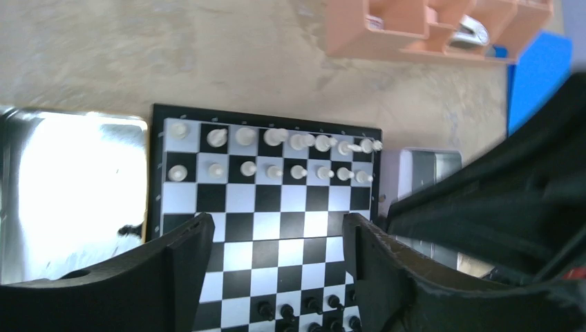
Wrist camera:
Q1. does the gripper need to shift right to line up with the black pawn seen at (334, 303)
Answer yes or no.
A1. yes

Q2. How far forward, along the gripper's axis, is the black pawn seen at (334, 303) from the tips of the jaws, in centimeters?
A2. 4.5

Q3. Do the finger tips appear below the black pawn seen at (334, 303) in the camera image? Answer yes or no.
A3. no

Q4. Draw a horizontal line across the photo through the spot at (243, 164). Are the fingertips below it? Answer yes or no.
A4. yes

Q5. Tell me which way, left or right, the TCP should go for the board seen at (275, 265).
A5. left

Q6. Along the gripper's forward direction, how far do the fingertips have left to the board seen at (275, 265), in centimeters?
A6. 6.8

